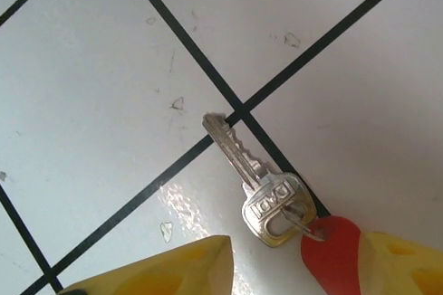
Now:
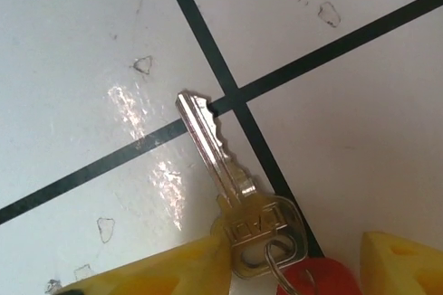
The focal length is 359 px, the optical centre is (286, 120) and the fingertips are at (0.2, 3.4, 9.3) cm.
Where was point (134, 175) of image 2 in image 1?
[182, 184]
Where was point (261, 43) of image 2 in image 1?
[252, 70]
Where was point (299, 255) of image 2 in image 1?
[309, 216]
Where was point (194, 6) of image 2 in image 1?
[205, 59]
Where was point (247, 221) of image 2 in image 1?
[266, 197]
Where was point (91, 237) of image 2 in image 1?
[157, 239]
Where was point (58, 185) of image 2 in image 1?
[131, 203]
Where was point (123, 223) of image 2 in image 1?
[179, 223]
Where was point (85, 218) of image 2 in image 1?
[152, 225]
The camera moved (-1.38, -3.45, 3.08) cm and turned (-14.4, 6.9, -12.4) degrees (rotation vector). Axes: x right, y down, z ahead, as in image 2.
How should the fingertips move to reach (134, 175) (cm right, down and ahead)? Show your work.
In image 1: (182, 184)
Lens distortion: small
Without the rotation = (182, 184) rotated by (14.4, -6.9, 12.4) degrees = (132, 65)
Shift in y = 65 - 175 = -110 px
Pixels from centre = 65 - 120 = -55 px
Depth = (focal length * move down - pixels from centre * move ahead) / shift = (359 * (-3.45) - (-55) * 3.08) / (-110) = (-1238.55 - (-169.4)) / (-110) = -1069.15 / (-110) = 9.7 cm
Right of the camera = (x - centre x) * depth / focal length = (134 - 286) * 9.7 / 359 = -4.1 cm
Down from the camera = (y - centre y) * depth / focal length = (175 - 120) * 9.7 / 359 = 1.5 cm
From the fingertips = (right, down, depth) - fingertips = (-4.1, 1.5, 9.7) - (0.2, 3.4, 9.3) = (-4.3, -1.9, 0.4) cm
Between the fingers? maybe
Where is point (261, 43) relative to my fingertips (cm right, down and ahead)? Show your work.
In image 1: (252, 70)
Lens distortion: small
Without the rotation = (252, 70) rotated by (14.4, -6.9, 12.4) degrees = (227, -41)
Shift in y = -41 - 43 = -84 px
Pixels from centre = -41 - 120 = -161 px
Depth = (focal length * move down - pixels from centre * move ahead) / shift = (359 * (-3.45) - (-161) * 3.08) / (-84) = (-1238.55 - (-495.88)) / (-84) = -742.67 / (-84) = 8.8 cm
Right of the camera = (x - centre x) * depth / focal length = (261 - 286) * 8.8 / 359 = -0.6 cm
Down from the camera = (y - centre y) * depth / focal length = (43 - 120) * 8.8 / 359 = -1.9 cm
From the fingertips = (right, down, depth) - fingertips = (-0.6, -1.9, 8.8) - (0.2, 3.4, 9.3) = (-0.8, -5.3, -0.5) cm
Between the fingers? no
